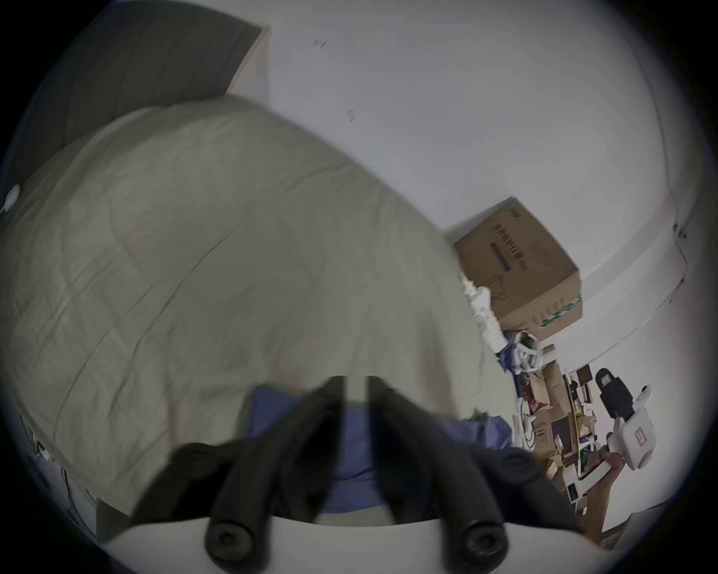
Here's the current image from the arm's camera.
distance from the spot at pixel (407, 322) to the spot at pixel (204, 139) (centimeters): 63.6
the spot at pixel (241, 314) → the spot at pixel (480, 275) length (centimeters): 106.8
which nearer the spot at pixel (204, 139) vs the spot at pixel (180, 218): spot at pixel (180, 218)
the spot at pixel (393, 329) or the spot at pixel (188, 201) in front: spot at pixel (188, 201)
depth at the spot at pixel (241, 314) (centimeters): 22.8
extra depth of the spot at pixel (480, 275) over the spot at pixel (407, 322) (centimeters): 53.8
